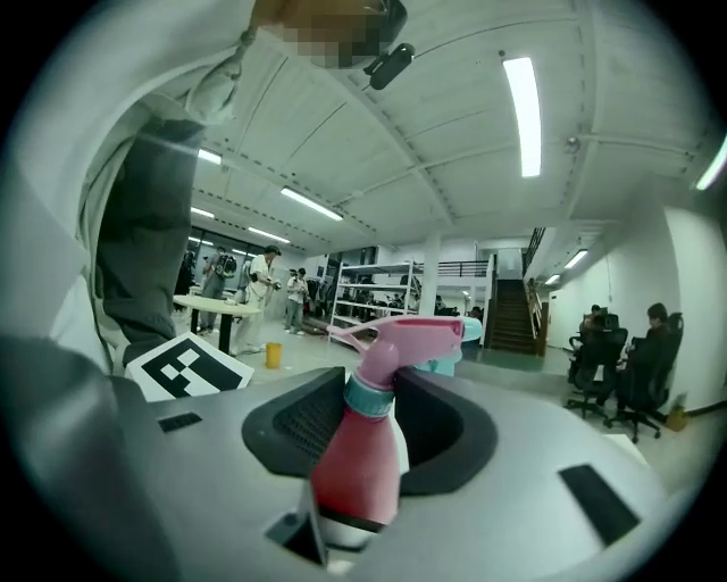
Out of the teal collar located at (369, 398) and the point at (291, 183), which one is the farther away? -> the point at (291, 183)
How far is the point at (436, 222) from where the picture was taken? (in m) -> roughly 3.20m
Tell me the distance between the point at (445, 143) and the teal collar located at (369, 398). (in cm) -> roughly 231cm
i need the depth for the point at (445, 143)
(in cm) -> roughly 148cm
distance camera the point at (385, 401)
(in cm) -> roughly 9cm
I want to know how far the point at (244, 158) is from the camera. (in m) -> roughly 1.91m
